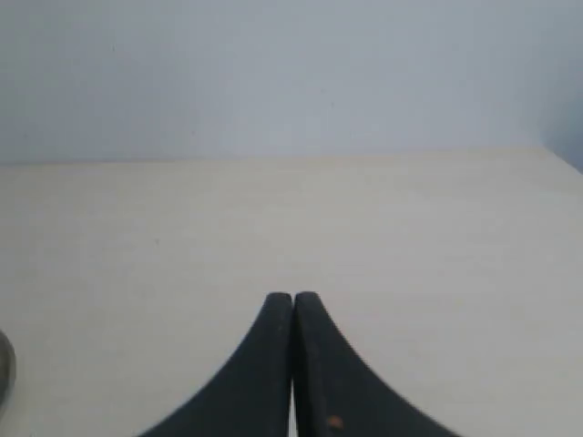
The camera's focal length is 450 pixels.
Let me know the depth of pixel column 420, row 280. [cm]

43.0

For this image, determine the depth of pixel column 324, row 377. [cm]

7.7

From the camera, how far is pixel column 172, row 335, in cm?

37.5

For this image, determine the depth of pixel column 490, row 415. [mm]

310

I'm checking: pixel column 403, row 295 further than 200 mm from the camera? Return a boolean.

true

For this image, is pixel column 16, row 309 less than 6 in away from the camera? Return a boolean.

false

